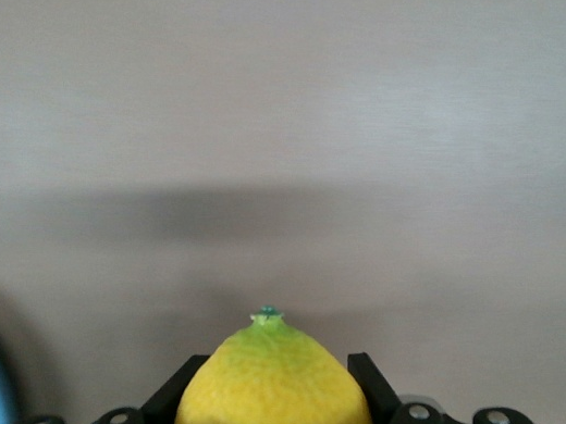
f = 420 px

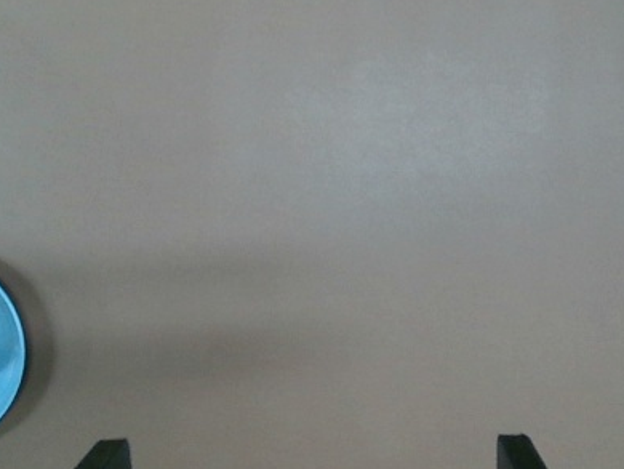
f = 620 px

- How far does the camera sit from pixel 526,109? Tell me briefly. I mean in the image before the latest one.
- That's 0.204 metres.
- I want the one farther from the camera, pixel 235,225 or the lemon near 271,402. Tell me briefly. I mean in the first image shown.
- Pixel 235,225 is deeper.
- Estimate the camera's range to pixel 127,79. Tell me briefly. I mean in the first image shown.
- Close to 0.227 metres.
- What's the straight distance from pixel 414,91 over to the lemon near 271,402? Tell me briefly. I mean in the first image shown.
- Straight line: 0.166 metres.
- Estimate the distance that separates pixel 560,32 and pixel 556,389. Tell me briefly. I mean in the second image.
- Close to 0.364 metres.
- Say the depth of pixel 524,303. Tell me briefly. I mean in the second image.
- I'd estimate 0.619 metres.
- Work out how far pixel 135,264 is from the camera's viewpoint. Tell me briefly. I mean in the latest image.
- That's 0.618 metres.
